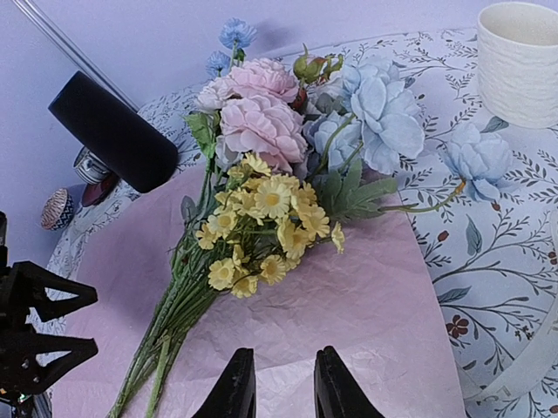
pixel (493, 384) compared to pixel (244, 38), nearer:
Pixel (493, 384)
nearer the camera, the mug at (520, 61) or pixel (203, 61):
The mug at (520, 61)
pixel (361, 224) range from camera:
9.3 inches
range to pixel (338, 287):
8.2 inches
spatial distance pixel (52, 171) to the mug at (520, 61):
36.3 inches
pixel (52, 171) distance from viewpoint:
24.7 inches
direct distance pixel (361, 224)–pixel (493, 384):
6.3 inches
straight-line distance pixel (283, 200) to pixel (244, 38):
12.8 inches
